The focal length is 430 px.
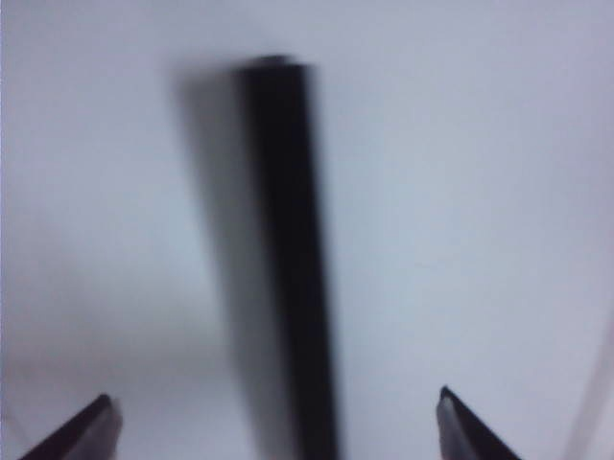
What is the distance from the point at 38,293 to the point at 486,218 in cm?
11.3

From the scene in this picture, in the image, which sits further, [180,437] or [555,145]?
[180,437]

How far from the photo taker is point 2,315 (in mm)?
115

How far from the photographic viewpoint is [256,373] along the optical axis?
0.129 metres

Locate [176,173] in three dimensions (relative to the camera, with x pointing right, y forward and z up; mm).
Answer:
(-31, 96, 13)

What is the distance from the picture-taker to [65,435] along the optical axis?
0.261ft

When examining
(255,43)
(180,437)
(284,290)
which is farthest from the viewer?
(180,437)

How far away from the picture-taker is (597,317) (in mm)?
121

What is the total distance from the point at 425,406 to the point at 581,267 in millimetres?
63

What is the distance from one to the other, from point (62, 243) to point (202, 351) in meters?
0.046

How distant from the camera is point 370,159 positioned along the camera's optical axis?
0.096 meters

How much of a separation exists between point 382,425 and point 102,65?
129mm

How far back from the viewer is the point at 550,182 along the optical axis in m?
0.100

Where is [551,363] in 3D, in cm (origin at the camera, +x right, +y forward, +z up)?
(7.0, 13.0, -3.9)

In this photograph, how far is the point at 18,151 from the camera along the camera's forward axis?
93 mm

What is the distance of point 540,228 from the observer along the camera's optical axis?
0.106 m

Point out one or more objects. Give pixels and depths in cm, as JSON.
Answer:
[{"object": "handle", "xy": [287, 258], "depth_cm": 10.3}]

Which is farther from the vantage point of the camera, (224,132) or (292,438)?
(292,438)
